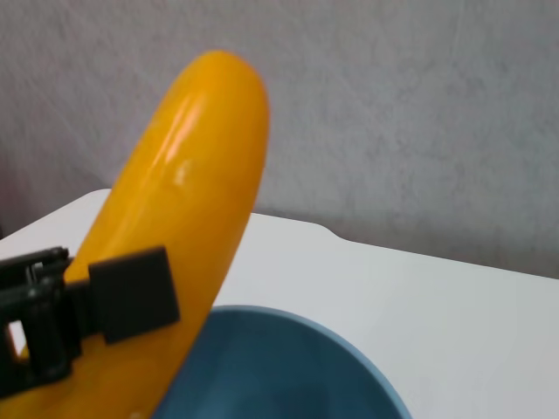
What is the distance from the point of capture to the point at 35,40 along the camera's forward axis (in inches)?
30.55

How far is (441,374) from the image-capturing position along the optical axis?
0.41 m

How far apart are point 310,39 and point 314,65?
27 millimetres

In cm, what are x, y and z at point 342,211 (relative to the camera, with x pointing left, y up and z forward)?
(-6.8, -0.1, 62.6)

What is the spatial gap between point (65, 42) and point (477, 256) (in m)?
0.61

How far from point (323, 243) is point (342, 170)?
3.40 inches

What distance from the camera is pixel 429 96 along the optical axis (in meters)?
0.51

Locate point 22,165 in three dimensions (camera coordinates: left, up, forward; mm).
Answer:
(478, 83, 972)

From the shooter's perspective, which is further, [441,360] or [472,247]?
[472,247]

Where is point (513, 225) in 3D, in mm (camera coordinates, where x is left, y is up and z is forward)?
(-222, -15, 519)

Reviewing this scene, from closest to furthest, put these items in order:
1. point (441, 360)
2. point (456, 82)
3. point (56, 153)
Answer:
point (441, 360), point (456, 82), point (56, 153)

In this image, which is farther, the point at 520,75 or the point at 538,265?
the point at 538,265

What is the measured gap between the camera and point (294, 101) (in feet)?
1.95

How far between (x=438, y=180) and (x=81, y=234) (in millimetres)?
455

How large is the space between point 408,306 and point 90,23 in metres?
0.55

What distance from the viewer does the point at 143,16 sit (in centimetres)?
65.2

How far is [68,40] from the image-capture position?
2.428 feet

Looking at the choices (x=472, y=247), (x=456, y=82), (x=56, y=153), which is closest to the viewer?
(x=456, y=82)

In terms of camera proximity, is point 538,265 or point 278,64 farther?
point 278,64

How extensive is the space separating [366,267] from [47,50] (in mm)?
566

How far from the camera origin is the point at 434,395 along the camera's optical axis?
388 mm

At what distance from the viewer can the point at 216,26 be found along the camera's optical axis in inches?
23.87

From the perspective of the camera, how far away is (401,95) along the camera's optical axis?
52.2cm
